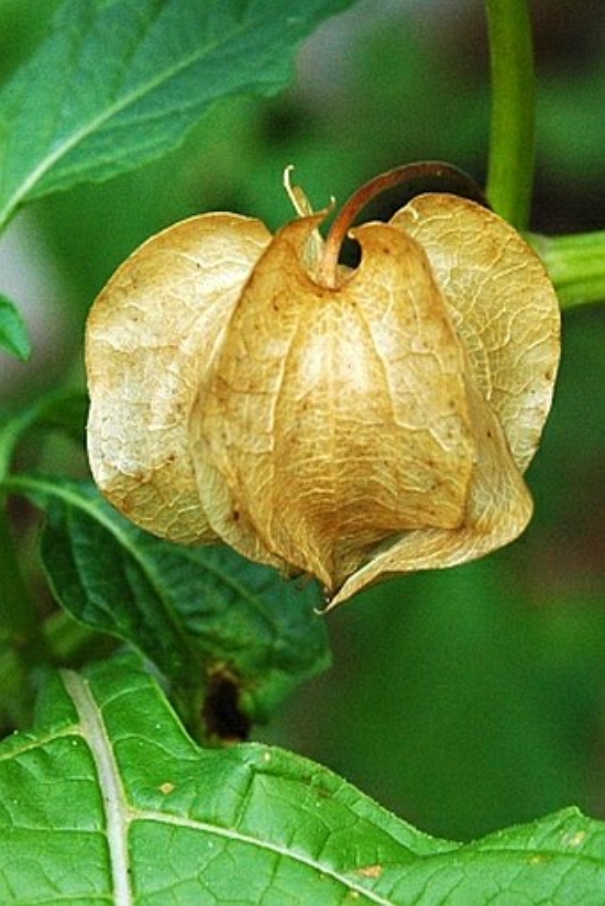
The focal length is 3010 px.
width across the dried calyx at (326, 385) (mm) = 32
